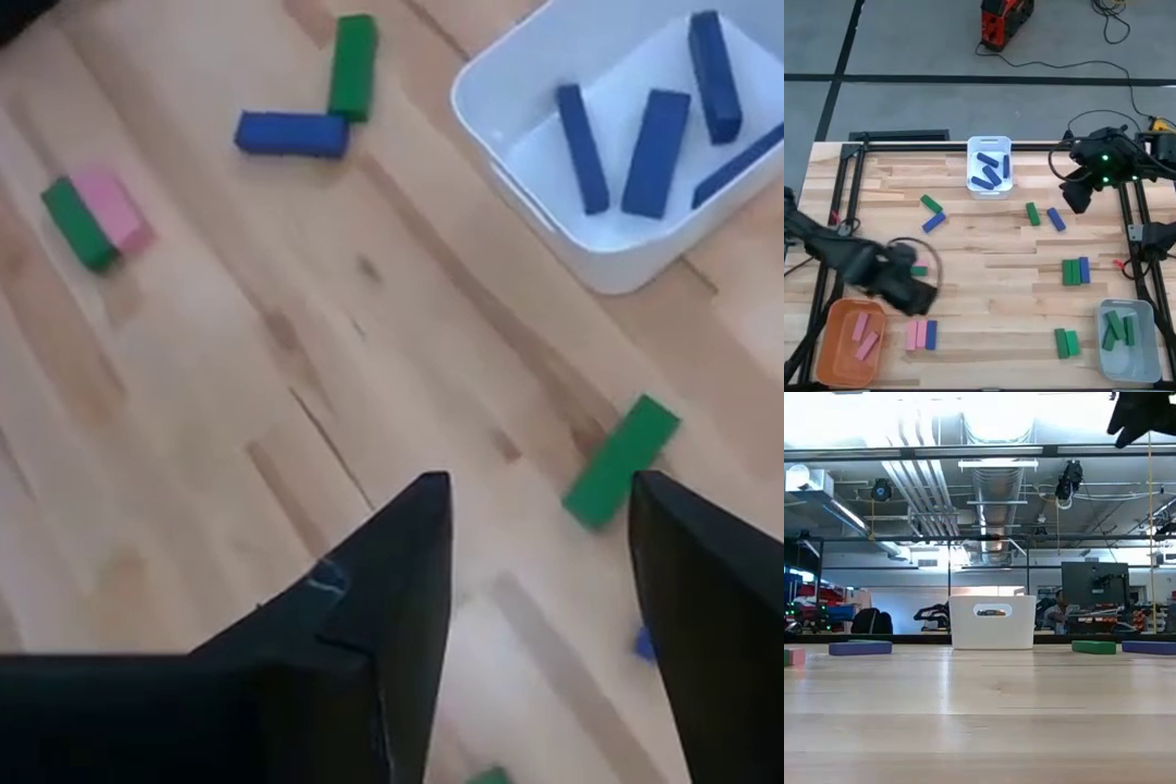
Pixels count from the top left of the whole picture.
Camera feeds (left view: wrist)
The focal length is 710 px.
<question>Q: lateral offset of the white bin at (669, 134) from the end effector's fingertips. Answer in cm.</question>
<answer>9.4 cm right.</answer>
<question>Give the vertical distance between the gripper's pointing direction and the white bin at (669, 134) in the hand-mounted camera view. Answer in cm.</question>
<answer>4.9 cm up.</answer>
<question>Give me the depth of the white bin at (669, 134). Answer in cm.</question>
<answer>40.9 cm.</answer>
